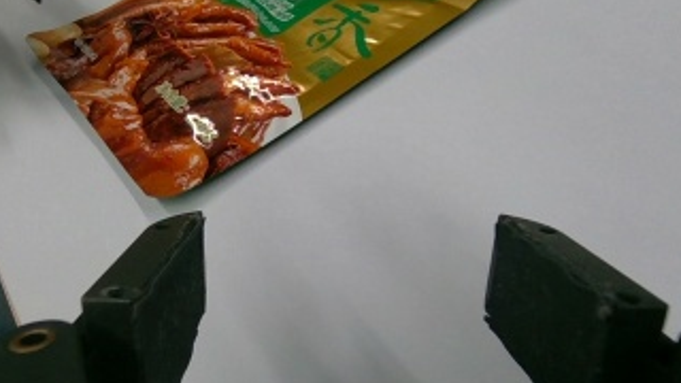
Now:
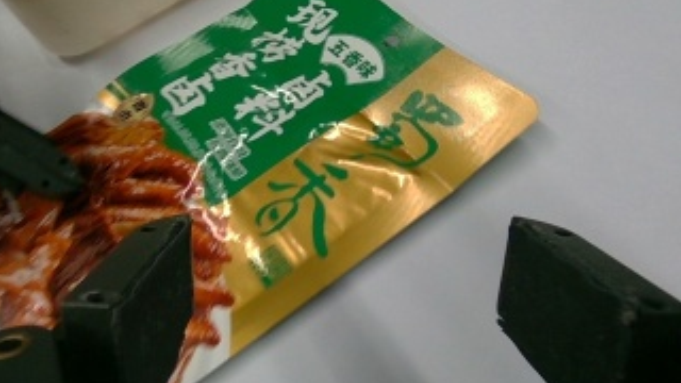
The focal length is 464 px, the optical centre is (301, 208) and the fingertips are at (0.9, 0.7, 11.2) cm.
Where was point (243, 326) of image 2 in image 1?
[309, 103]
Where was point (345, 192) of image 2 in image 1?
[379, 19]
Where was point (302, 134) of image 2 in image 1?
out of view
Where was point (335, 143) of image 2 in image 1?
out of view
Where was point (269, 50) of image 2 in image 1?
out of view
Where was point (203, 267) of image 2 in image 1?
[269, 70]
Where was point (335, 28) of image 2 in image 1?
out of view
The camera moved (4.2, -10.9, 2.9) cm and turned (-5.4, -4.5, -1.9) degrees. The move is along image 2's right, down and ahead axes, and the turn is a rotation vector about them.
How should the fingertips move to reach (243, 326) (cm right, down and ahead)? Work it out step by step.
Match in image 1: (309, 103)
Lens distortion: small
With the camera's turn undone = (309, 103) rotated by (5.4, 4.5, 1.9) degrees = (351, 56)
Shift in y = 56 − 326 = -270 px
Pixels from centre = 56 − 208 = -152 px
Depth = (focal length × move down − pixels from centre × move ahead) / shift = (464 × (-10.9) − (-152) × 2.9) / (-270) = (-5057.6 − (-440.8)) / (-270) = -4616.8 / (-270) = 17.1 cm
Right of the camera = (x − centre x) × depth / focal length = (243 − 301) × 17.1 / 464 = -2.1 cm
Down from the camera = (y − centre y) × depth / focal length = (326 − 208) × 17.1 / 464 = 4.3 cm
From the fingertips = (right, down, depth) − fingertips = (-2.1, 4.3, 17.1) − (0.9, 0.7, 11.2) = (-3.0, 3.6, 5.9) cm
Would the fingertips close on that exact spot? no
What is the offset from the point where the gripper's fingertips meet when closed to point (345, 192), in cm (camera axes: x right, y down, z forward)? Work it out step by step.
Match in image 1: (379, 19)
Lens distortion: small
With the camera's turn undone = (379, 19) rotated by (5.4, 4.5, 1.9) degrees = (429, -35)
Shift in y = -35 − 192 = -227 px
Pixels from centre = -35 − 208 = -243 px
Depth = (focal length × move down − pixels from centre × move ahead) / shift = (464 × (-10.9) − (-243) × 2.9) / (-227) = (-5057.6 − (-704.7)) / (-227) = -4352.9 / (-227) = 19.2 cm
Right of the camera = (x − centre x) × depth / focal length = (345 − 301) × 19.2 / 464 = 1.8 cm
Down from the camera = (y − centre y) × depth / focal length = (192 − 208) × 19.2 / 464 = -0.7 cm
From the fingertips = (right, down, depth) − fingertips = (1.8, -0.7, 19.2) − (0.9, 0.7, 11.2) = (0.9, -1.4, 8.0) cm
Would the fingertips close on that exact spot? no
